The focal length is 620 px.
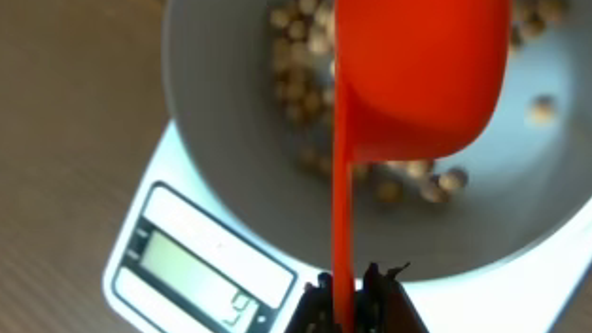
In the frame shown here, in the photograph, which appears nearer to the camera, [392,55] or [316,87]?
[392,55]

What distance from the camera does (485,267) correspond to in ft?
0.453

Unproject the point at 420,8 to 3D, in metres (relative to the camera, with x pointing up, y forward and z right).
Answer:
(0.026, 0.097, 0.020)

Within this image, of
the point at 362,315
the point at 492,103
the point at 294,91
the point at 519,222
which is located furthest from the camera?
the point at 294,91

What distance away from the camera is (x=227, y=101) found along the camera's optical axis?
18.1cm

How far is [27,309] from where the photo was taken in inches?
11.63

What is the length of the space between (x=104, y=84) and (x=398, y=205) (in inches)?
6.06

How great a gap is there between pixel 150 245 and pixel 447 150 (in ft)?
0.545

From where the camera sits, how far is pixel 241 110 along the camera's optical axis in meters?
0.184

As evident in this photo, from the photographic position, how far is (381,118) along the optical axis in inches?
4.02

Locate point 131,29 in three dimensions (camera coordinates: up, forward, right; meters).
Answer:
(0.060, 0.268, -0.071)

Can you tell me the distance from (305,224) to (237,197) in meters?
0.020

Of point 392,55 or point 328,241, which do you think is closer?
point 392,55

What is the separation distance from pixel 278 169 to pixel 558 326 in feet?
0.375

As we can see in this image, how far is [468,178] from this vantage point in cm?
17.7

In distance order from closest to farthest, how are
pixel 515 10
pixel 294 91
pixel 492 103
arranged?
pixel 492 103, pixel 515 10, pixel 294 91

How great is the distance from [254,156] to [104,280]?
116 mm

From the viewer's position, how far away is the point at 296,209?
17.3 cm

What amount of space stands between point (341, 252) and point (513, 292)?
124mm

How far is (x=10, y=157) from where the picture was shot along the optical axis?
296mm

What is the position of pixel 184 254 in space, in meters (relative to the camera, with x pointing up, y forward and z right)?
(-0.033, 0.242, -0.042)

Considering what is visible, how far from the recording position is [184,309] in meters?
0.246

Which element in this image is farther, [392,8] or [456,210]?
[456,210]
